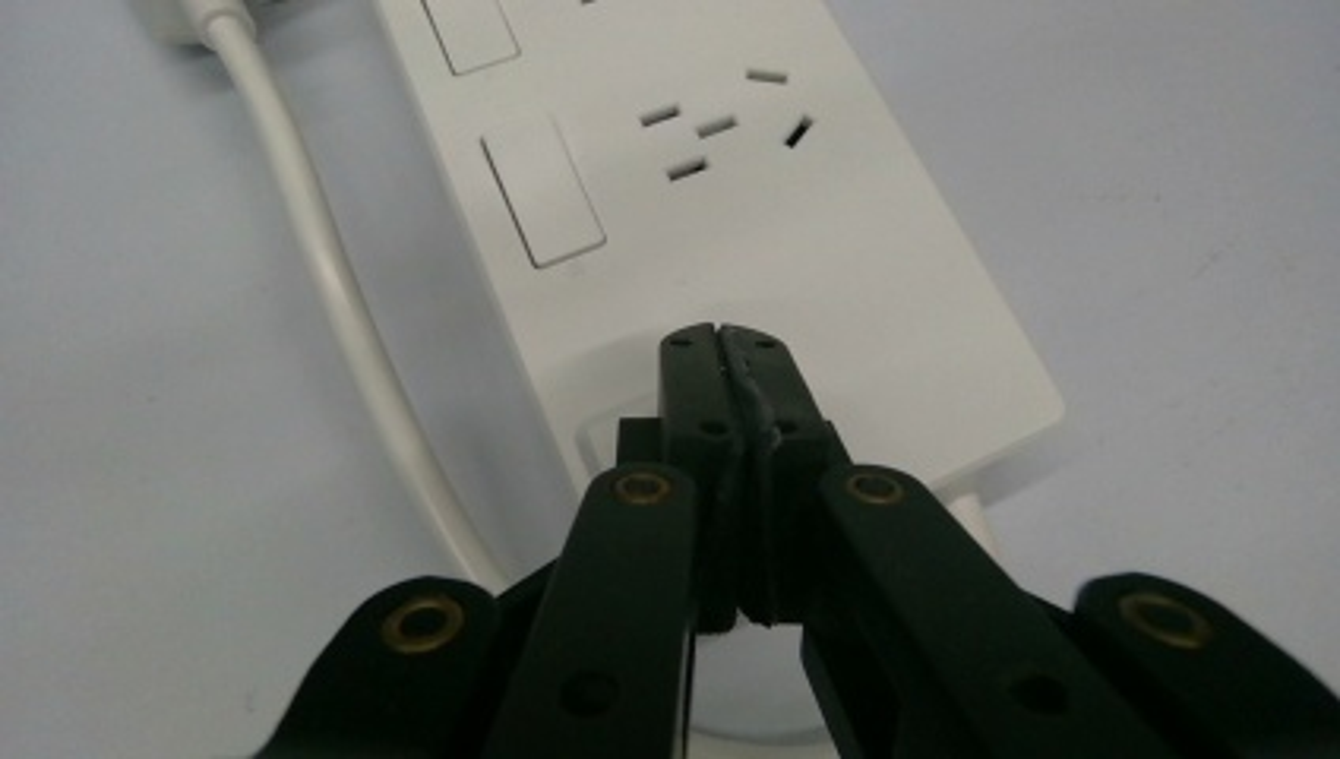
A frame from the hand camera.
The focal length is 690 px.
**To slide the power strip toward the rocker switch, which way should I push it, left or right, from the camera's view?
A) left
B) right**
A

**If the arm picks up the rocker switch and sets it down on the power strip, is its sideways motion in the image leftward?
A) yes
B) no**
B

